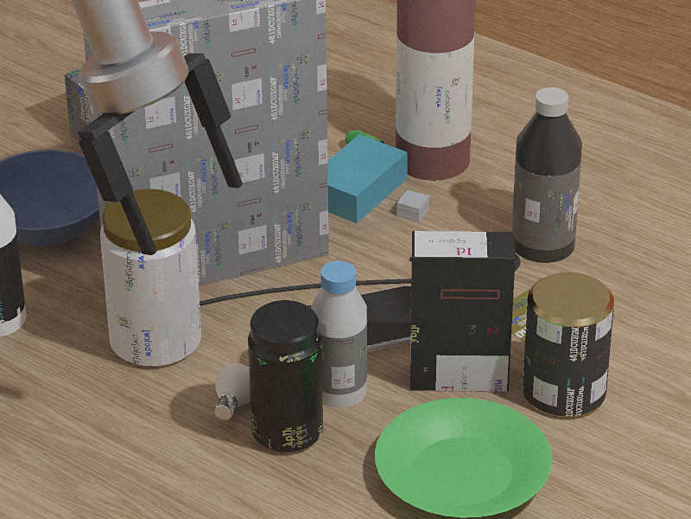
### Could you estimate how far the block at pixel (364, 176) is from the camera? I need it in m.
As far as I can tell, the block at pixel (364, 176) is 2.19 meters from the camera.

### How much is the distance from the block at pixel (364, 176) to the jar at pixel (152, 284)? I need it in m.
In the real scene, the block at pixel (364, 176) and the jar at pixel (152, 284) are separated by 0.32 meters, point to point.

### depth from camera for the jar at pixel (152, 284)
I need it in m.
The depth of the jar at pixel (152, 284) is 1.95 meters.

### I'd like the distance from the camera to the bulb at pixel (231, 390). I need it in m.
Along the camera's viewing axis, the bulb at pixel (231, 390) is 1.94 meters out.

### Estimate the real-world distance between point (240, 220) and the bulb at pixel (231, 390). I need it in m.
The segment joining point (240, 220) and the bulb at pixel (231, 390) has a length of 0.20 meters.

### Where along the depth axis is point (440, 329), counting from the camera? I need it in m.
The distance between the lens and point (440, 329) is 1.94 meters.

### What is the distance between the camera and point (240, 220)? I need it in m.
The estimated depth of point (240, 220) from the camera is 2.08 meters.

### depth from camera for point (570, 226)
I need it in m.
The camera sees point (570, 226) at a depth of 2.12 meters.

